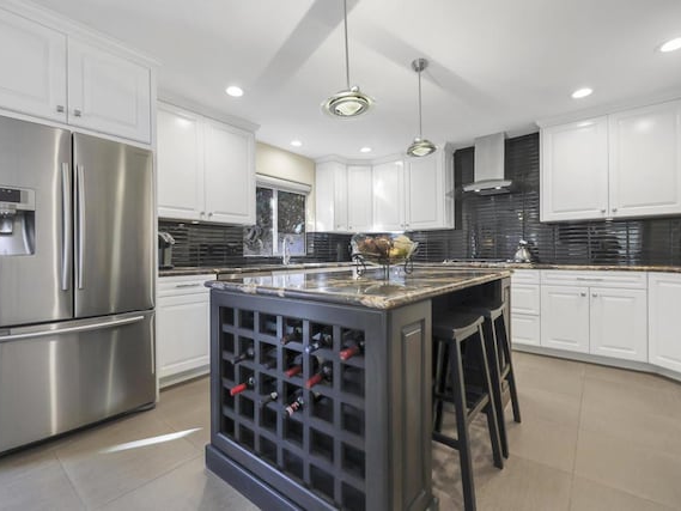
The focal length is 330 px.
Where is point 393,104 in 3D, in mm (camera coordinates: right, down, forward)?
(489, -1419, 3141)

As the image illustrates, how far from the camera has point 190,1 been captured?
1.81m

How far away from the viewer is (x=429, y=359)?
1.22 metres

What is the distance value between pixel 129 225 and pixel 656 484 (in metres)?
3.08

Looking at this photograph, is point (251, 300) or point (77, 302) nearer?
point (251, 300)

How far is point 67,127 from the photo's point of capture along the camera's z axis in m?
1.89

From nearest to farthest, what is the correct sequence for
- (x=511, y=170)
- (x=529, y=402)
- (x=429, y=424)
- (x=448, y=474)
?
1. (x=429, y=424)
2. (x=448, y=474)
3. (x=529, y=402)
4. (x=511, y=170)

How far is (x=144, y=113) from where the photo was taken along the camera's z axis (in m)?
2.24

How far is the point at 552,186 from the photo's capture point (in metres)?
3.62

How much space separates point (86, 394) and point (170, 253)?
51.1 inches

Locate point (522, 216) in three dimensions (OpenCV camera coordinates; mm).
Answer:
(2192, -477, 4103)

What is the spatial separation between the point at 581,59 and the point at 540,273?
192 centimetres

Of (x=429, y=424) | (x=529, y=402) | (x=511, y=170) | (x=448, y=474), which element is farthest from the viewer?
(x=511, y=170)

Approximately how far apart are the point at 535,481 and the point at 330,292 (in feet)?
4.48

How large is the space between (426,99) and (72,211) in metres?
2.88

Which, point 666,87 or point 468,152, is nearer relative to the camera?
point 666,87

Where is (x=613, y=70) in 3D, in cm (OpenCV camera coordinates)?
(210, -143, 265)

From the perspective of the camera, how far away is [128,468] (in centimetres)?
161

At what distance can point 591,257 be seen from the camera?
146 inches

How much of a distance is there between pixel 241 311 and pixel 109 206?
3.99ft

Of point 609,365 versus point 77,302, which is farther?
point 609,365

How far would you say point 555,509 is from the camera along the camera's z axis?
138cm

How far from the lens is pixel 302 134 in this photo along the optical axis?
3.88 meters
